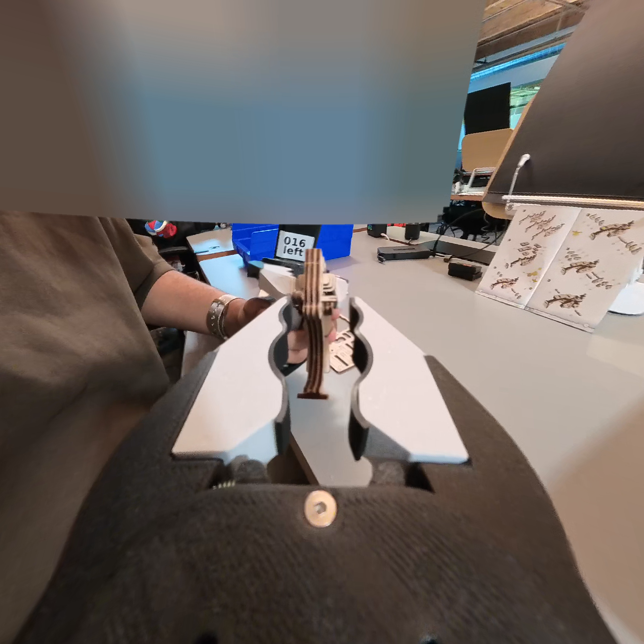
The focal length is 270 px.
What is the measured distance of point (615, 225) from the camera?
369mm

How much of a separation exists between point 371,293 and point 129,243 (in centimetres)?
39.3

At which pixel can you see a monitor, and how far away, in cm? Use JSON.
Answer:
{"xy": [575, 139], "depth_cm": 42.8}

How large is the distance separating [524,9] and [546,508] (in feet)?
25.537

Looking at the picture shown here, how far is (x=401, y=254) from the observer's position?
2.287ft

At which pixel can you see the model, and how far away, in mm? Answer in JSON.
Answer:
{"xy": [315, 313], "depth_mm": 147}

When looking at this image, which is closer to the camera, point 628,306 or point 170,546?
point 170,546

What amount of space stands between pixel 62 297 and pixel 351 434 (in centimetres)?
22.7

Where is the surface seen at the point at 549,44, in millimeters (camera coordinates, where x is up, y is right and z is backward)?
(4988, 4096, -4855)

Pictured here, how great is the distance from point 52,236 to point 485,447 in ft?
0.936

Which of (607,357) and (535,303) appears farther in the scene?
(535,303)

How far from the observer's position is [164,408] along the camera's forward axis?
7.4cm

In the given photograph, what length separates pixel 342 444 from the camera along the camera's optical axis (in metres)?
0.247

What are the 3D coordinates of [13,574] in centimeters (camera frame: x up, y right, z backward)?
(-11.7, -14.3, -12.5)

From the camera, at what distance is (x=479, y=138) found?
172.7cm

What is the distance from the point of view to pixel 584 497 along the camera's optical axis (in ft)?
0.647

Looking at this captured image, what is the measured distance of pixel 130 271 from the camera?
350 mm

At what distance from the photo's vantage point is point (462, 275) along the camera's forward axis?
57.4cm

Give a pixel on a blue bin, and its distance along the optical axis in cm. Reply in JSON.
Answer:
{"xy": [334, 240], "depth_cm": 71.4}

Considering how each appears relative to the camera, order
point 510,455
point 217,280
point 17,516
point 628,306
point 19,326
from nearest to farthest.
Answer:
point 510,455 < point 17,516 < point 19,326 < point 628,306 < point 217,280
